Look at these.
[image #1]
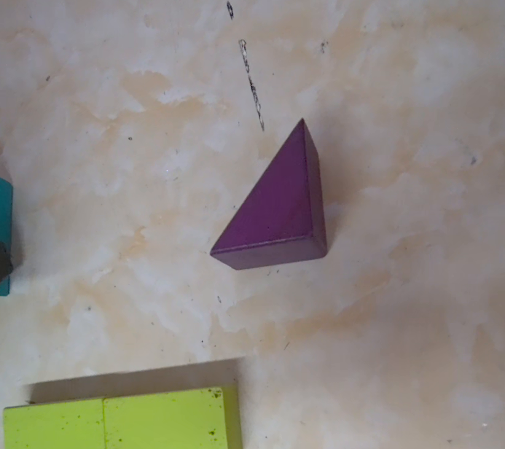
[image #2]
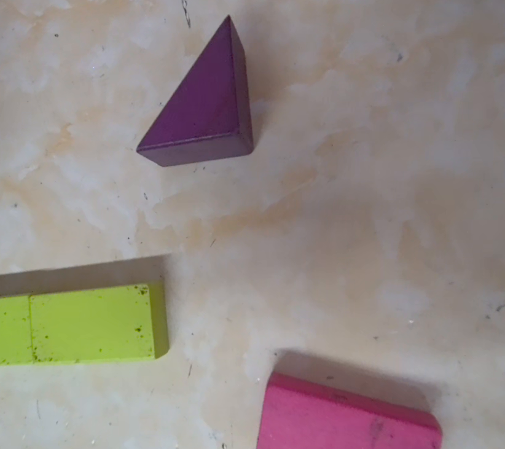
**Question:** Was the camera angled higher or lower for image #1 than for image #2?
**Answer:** higher

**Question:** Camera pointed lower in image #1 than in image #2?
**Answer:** no

